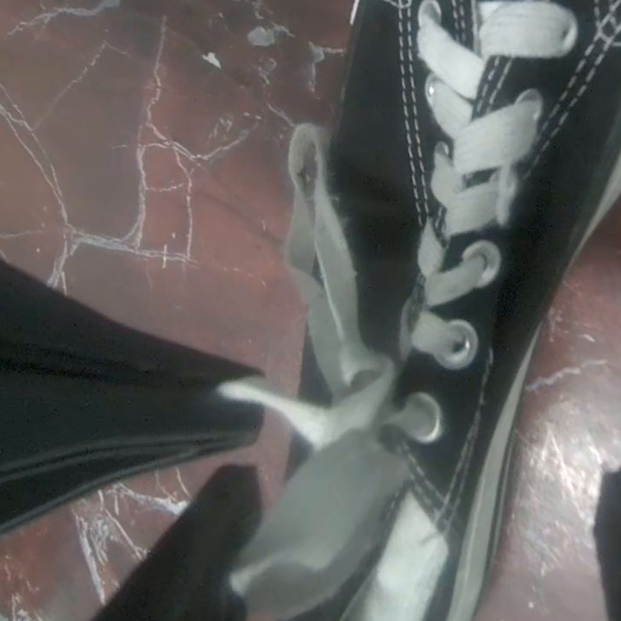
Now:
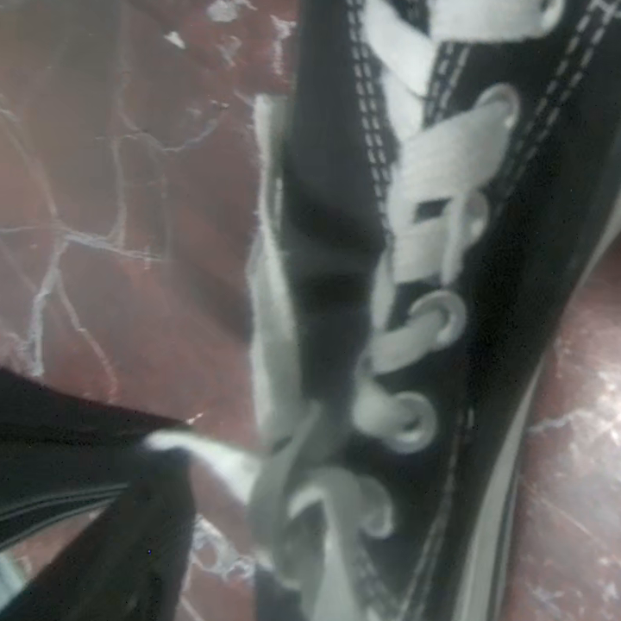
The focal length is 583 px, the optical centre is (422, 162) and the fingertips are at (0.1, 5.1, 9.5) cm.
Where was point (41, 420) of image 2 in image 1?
[95, 352]
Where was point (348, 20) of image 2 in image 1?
[398, 43]
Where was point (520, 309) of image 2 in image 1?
[537, 265]
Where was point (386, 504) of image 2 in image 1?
[436, 413]
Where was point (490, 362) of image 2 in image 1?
[509, 311]
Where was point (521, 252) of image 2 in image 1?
[539, 219]
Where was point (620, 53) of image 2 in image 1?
[615, 72]
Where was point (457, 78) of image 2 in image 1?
[502, 82]
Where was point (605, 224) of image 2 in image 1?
[600, 200]
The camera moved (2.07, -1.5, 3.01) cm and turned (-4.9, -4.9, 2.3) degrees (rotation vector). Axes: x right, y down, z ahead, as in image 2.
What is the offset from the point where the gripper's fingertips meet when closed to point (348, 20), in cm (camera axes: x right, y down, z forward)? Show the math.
Same point in image 1: (398, 43)
Lens distortion: small
With the camera's turn undone = (398, 43) rotated by (4.9, 4.9, -2.3) degrees = (442, -10)
Parallax in x = 442 - 348 = 94 px
Pixels from centre = 442 - 422 = 20 px
Depth = (focal length * move right - pixels from centre * move ahead) / parallax = (583 * 2.07 - 20 * 3.01) / 94 = (1206.81 - 60.2) / 94 = 1146.61 / 94 = 12.2 cm
Right of the camera ≈ -1.6 cm
Down from the camera ≈ -2.8 cm
Offset = (right, down, depth) - fingertips = (-1.6, -2.8, 12.2) - (0.1, 5.1, 9.5) = (-1.7, -7.9, 2.7) cm
Is that point where the fingertips would close? no
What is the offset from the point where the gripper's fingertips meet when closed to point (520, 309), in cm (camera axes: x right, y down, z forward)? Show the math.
Same point in image 1: (537, 265)
Lens distortion: small
With the camera's turn undone = (537, 265) rotated by (4.9, 4.9, -2.3) degrees = (591, 210)
Parallax in y = 210 - 309 = -99 px
Pixels from centre = 210 - 162 = 48 px
Depth = (focal length * move down - pixels from centre * move ahead) / parallax = (583 * (-1.5) - 48 * 3.01) / (-99) = (-874.5 - 144.48) / (-99) = -1018.98 / (-99) = 10.3 cm
Right of the camera ≈ 1.7 cm
Down from the camera ≈ 2.4 cm
Offset = (right, down, depth) - fingertips = (1.7, 2.4, 10.3) - (0.1, 5.1, 9.5) = (1.6, -2.7, 0.8) cm
Is that point where the fingertips would close? no
